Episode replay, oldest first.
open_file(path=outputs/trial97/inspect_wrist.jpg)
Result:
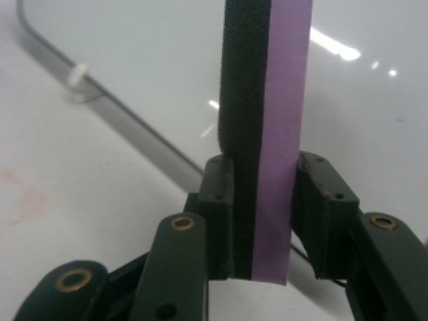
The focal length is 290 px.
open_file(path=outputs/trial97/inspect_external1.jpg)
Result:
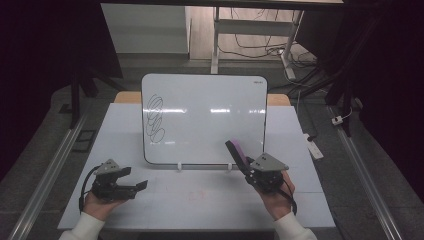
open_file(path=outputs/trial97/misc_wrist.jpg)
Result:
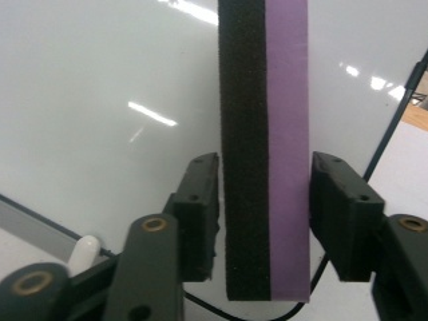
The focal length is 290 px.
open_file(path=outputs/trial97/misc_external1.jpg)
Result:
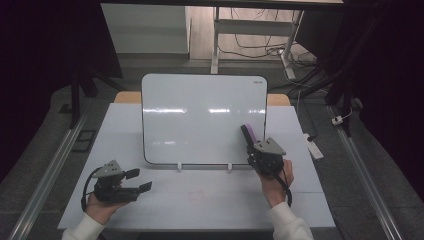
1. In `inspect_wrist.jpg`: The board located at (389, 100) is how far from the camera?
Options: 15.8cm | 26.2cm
15.8cm
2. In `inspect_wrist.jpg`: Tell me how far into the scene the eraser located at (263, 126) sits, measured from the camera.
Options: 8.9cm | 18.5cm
8.9cm
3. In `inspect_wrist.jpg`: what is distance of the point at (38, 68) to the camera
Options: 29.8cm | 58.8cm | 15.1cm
29.8cm
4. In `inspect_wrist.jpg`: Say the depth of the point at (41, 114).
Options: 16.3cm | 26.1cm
26.1cm
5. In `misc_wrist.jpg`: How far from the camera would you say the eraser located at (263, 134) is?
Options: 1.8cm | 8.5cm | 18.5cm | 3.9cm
8.5cm
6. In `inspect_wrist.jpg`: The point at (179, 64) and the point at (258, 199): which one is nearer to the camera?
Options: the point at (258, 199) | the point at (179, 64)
the point at (258, 199)
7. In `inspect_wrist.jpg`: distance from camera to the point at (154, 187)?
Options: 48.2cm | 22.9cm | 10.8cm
22.9cm
